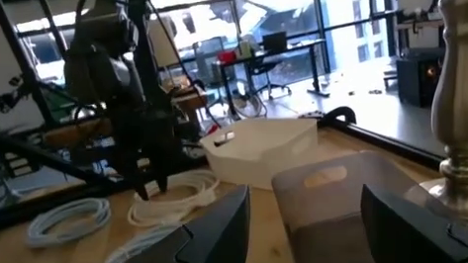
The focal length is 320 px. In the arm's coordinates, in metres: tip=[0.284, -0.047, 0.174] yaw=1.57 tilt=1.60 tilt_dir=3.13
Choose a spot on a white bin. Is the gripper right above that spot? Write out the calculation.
White bin: pixel (282, 146)
Spot straight below the gripper: below the picture
Offset right in the picture ~ -0.036 m
Offset up in the picture ~ 0.380 m
Picture right, in the arm's axes = (cos(yaw), sin(yaw)) = (cos(1.57), sin(1.57)) = (0.001, 1.000)
Picture up, in the arm's axes = (-sin(yaw), cos(yaw)) = (-1.000, 0.001)
Move = offset right * picture right + offset up * picture up = -0.036 * (0.001, 1.000) + 0.380 * (-1.000, 0.001) = (-0.380, -0.036) m
Goal = tip + move = (0.284, -0.047) + (-0.380, -0.036) = (-0.096, -0.083) m
Length of the move = sqrt((-0.380)**2 + (-0.036)**2) = 0.382 m
Lined up (within 0.02 m)? 0.382 >= 0.02, so no
